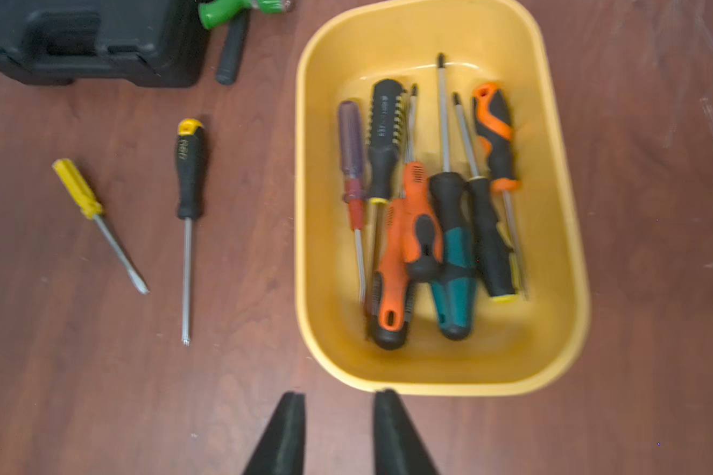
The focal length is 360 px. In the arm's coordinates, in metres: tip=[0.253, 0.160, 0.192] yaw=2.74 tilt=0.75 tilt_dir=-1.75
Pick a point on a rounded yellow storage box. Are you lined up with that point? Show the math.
Rounded yellow storage box: pixel (564, 182)
Going straight down, the gripper lands at: (390, 353)
Gap right in the image: about 0.106 m
Gap up in the image: about 0.094 m
Image right, in the arm's axes = (cos(yaw), sin(yaw)) = (cos(2.74), sin(2.74)) = (-0.920, 0.391)
Image up, in the arm's axes = (-sin(yaw), cos(yaw)) = (-0.391, -0.920)
Move = gap right * image right + gap up * image up = 0.106 * (-0.920, 0.391) + 0.094 * (-0.391, -0.920) = (-0.134, -0.045) m
Target = tip + move = (0.253, 0.160) + (-0.134, -0.045) = (0.119, 0.115) m
Length of the move = sqrt((-0.134)^2 + (-0.045)^2) = 0.141 m
Lined up (within 0.02 m)? 0.141 >= 0.02, so no
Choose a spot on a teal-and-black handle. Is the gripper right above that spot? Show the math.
Teal-and-black handle: pixel (451, 276)
Going straight down, the gripper lands at: (390, 353)
Gap right in the image: about 0.043 m
Gap up in the image: about 0.047 m
Image right, in the arm's axes = (cos(yaw), sin(yaw)) = (cos(2.74), sin(2.74)) = (-0.920, 0.391)
Image up, in the arm's axes = (-sin(yaw), cos(yaw)) = (-0.391, -0.920)
Move = gap right * image right + gap up * image up = 0.043 * (-0.920, 0.391) + 0.047 * (-0.391, -0.920) = (-0.058, -0.026) m
Target = tip + move = (0.253, 0.160) + (-0.058, -0.026) = (0.195, 0.134) m
Length of the move = sqrt((-0.058)^2 + (-0.026)^2) = 0.064 m
Lined up (within 0.02 m)? 0.064 >= 0.02, so no
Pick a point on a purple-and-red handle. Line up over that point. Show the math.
Purple-and-red handle: pixel (352, 154)
Going straight down, the gripper lands at: (390, 353)
Gap right in the image: about -0.027 m
Gap up in the image: about 0.140 m
Image right, in the arm's axes = (cos(yaw), sin(yaw)) = (cos(2.74), sin(2.74)) = (-0.920, 0.391)
Image up, in the arm's axes = (-sin(yaw), cos(yaw)) = (-0.391, -0.920)
Move = gap right * image right + gap up * image up = -0.027 * (-0.920, 0.391) + 0.140 * (-0.391, -0.920) = (-0.030, -0.139) m
Target = tip + move = (0.253, 0.160) + (-0.030, -0.139) = (0.223, 0.021) m
Length of the move = sqrt((-0.030)^2 + (-0.139)^2) = 0.142 m
Lined up to begin with (within 0.02 m)? 0.142 >= 0.02, so no
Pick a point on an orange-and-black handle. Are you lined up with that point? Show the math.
Orange-and-black handle: pixel (493, 136)
Going straight down, the gripper lands at: (390, 353)
Gap right in the image: about 0.079 m
Gap up in the image: about 0.143 m
Image right, in the arm's axes = (cos(yaw), sin(yaw)) = (cos(2.74), sin(2.74)) = (-0.920, 0.391)
Image up, in the arm's axes = (-sin(yaw), cos(yaw)) = (-0.391, -0.920)
Move = gap right * image right + gap up * image up = 0.079 * (-0.920, 0.391) + 0.143 * (-0.391, -0.920) = (-0.129, -0.101) m
Target = tip + move = (0.253, 0.160) + (-0.129, -0.101) = (0.124, 0.059) m
Length of the move = sqrt((-0.129)^2 + (-0.101)^2) = 0.164 m
Lined up (within 0.02 m)? 0.164 >= 0.02, so no
